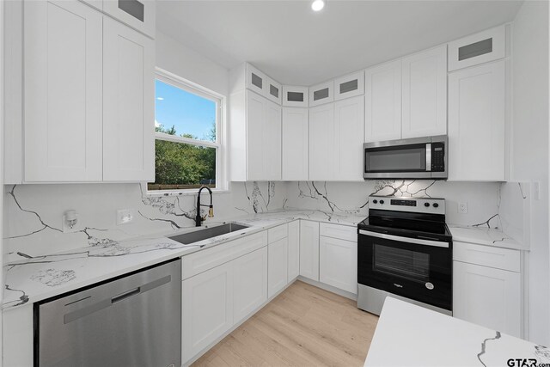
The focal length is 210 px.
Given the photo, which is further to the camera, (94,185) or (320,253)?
(320,253)

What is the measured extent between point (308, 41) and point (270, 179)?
1577 millimetres

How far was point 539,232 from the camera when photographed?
1.43 m

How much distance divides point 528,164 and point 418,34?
4.64 feet

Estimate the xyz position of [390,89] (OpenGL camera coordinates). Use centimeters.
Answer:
(129, 105, -240)

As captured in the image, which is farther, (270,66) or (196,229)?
(270,66)

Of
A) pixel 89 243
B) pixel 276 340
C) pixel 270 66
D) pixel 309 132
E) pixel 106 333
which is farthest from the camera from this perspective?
pixel 309 132

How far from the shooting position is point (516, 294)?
1.61 m

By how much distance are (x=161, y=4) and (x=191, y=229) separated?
1.88 metres

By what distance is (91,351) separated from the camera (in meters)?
1.08

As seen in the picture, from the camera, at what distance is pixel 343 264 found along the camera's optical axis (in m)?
2.47

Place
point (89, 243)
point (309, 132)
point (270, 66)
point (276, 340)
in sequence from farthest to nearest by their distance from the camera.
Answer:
point (309, 132)
point (270, 66)
point (276, 340)
point (89, 243)

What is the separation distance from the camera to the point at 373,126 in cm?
251

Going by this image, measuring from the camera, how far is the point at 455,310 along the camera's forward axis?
1828 millimetres

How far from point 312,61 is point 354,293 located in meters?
2.66

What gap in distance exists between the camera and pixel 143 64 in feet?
4.93

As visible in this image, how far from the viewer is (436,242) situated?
1.87m

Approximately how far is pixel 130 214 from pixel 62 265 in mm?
574

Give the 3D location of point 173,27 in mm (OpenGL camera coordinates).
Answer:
(-911, 1391, -1922)

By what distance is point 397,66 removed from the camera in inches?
93.1

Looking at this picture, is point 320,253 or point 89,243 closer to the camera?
point 89,243

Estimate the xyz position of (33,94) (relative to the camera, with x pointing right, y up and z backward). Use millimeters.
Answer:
(-1207, 446, -1072)

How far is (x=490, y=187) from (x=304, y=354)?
2.37m
